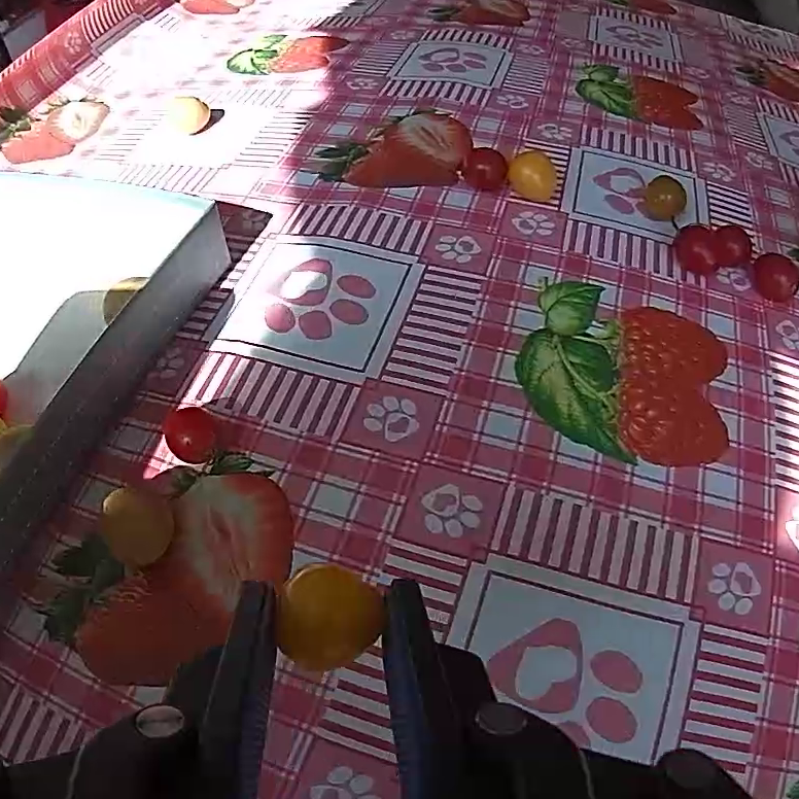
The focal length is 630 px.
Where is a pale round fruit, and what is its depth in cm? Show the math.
Pixel: (137, 521)
Endpoints: (137, 487), (137, 566)
Size in pixels = 566 − 487 = 79 px
Physical size ≈ 2.5 cm
Distance from the camera = focal length × physical size ÷ size in pixels = 630 × 2.5 ÷ 79 = 19.9 cm
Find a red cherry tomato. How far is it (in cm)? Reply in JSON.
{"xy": [188, 428], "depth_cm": 20.8}
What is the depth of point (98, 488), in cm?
21.8
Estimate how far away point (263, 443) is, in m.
0.219
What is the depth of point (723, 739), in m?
0.143
